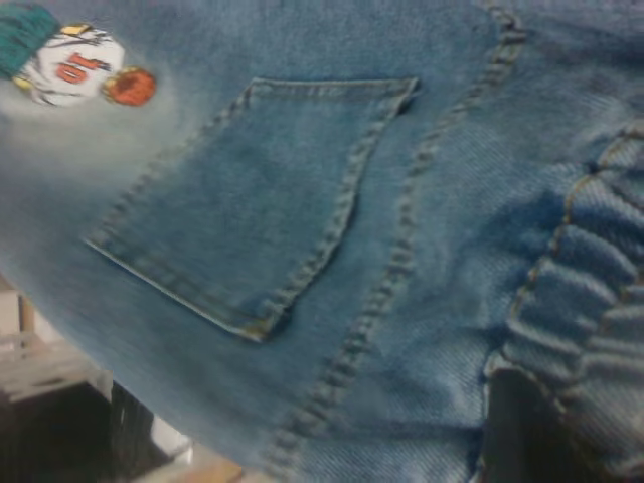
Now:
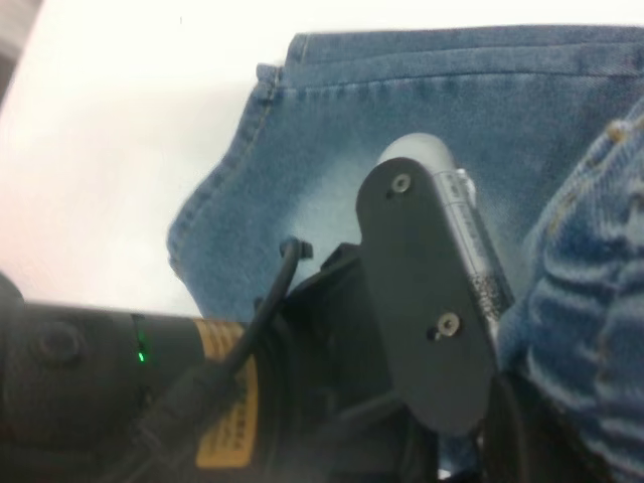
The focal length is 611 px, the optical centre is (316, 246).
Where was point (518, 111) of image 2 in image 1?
out of view
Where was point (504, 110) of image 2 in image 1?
out of view
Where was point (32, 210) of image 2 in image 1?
out of view
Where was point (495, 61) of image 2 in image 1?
out of view
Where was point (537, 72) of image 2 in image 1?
out of view
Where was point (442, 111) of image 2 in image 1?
out of view
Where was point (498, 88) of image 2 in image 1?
out of view
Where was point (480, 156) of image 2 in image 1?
out of view
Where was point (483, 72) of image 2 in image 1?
out of view
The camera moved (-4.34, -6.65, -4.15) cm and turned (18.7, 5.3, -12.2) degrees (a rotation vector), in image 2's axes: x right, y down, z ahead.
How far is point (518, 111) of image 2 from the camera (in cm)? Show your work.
Same point in image 1: out of view, so can't triangulate
Estimated depth ≈ 26.2 cm
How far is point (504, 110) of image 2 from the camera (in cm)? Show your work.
Same point in image 1: out of view, so can't triangulate
Estimated depth ≈ 26.6 cm
